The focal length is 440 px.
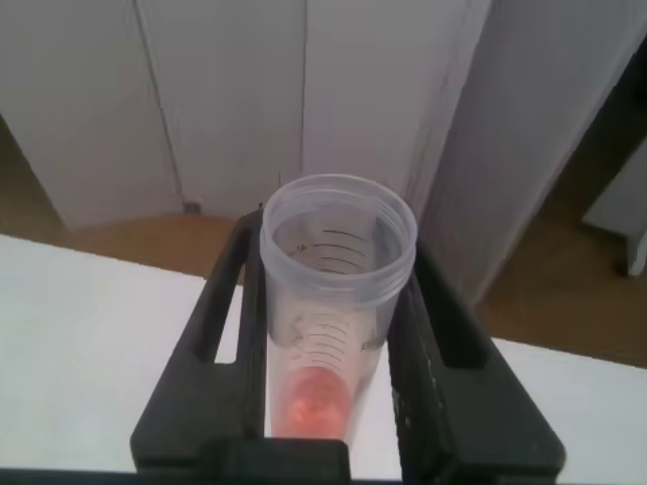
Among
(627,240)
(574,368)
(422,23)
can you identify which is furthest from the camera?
(627,240)

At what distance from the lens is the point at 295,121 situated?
3.720ft

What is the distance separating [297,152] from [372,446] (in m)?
0.96

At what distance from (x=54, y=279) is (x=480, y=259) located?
1.03 metres

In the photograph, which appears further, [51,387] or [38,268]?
[38,268]

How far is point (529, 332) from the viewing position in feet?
4.06

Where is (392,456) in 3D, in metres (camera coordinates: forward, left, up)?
(0.344, -0.053, -0.167)

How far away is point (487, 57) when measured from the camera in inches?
35.72

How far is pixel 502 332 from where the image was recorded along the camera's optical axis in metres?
1.23

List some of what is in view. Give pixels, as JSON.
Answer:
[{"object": "tube", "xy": [334, 288]}]

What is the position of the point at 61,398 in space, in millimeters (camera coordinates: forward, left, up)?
(348, 221, -131)

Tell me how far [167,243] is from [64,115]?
1.534 feet

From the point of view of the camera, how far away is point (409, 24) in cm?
71.0

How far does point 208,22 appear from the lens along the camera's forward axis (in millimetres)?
967

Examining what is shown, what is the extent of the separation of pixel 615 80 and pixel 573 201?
0.88m

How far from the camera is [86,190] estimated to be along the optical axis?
129.4 centimetres

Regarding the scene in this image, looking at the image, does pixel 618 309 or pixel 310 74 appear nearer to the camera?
pixel 310 74

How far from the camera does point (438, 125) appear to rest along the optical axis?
770 mm
